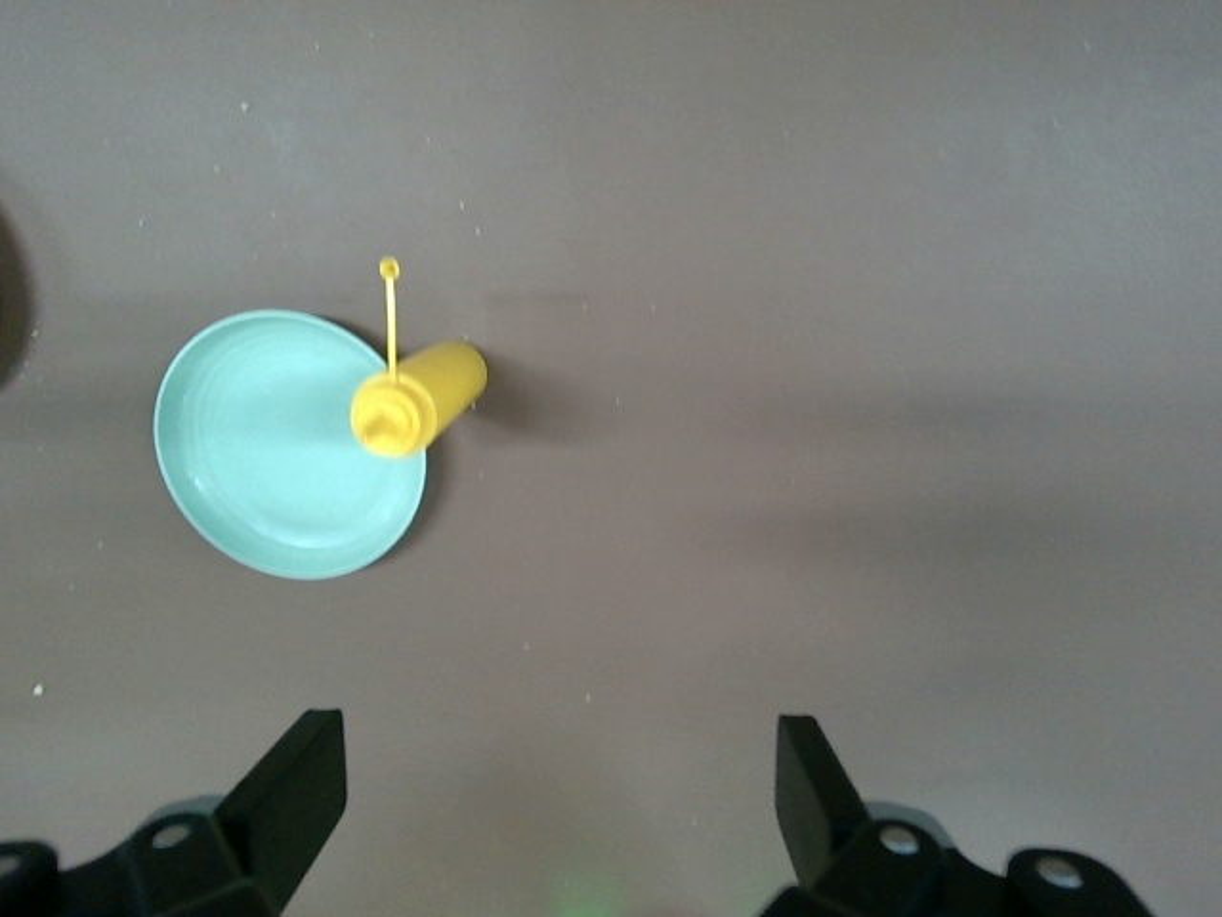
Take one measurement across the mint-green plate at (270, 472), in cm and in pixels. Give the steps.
Actual size ~ 19.7 cm
Edges: (227, 318), (342, 574)
Size in the image = sqrt((342 - 227)**2 + (574 - 318)**2) = 281 px
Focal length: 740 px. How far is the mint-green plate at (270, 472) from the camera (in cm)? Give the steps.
Depth = focal length * actual size / size in the image = 740 * 19.7 / 281 = 51.9 cm
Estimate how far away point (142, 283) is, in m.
0.524
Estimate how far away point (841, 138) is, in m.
0.475
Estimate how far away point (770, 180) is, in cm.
48.3
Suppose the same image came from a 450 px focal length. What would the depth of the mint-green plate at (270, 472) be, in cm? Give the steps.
Depth = focal length * actual size / size in the image = 450 * 19.7 / 281 = 31.5 cm
